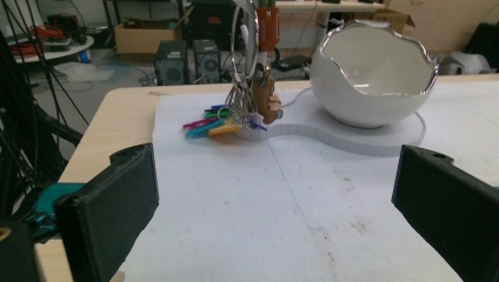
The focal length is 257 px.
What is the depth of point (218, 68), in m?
1.633
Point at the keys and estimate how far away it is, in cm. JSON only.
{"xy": [232, 121], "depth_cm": 29.1}
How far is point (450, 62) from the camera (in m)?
2.018
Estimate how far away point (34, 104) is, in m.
0.946
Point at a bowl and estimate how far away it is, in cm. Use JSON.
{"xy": [370, 82], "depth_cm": 34.5}
